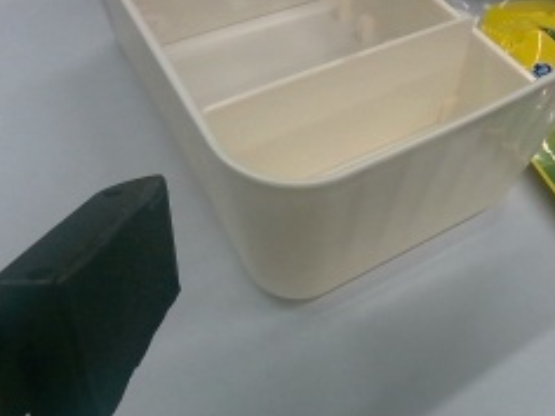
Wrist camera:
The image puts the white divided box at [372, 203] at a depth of 0.149m.
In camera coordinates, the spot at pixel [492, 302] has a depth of 0.201m.
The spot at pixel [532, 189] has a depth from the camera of 0.236m.
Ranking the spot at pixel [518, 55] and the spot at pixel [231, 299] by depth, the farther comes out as the spot at pixel [518, 55].
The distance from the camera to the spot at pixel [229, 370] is 0.190m.
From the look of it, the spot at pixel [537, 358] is 0.186m from the camera.
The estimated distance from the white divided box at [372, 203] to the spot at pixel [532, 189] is 0.129m.
